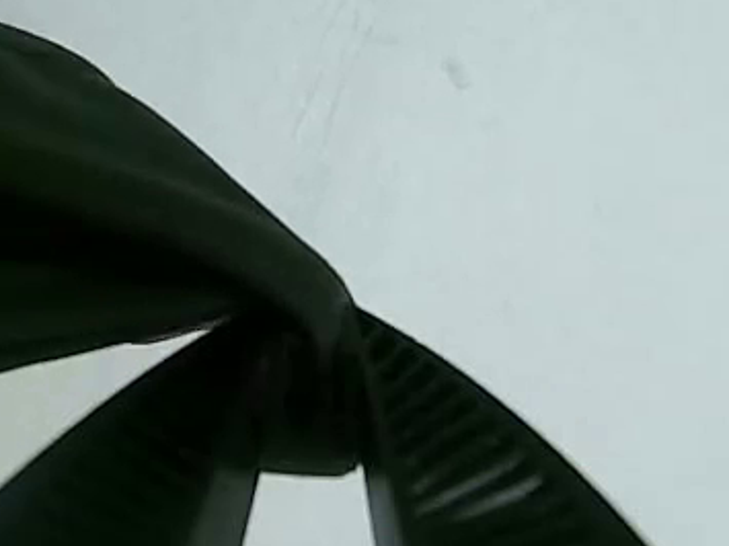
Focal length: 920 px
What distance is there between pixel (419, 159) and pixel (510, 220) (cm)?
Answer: 4.1
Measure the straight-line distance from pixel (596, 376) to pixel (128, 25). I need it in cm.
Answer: 19.9
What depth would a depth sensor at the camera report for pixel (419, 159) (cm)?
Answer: 30.9
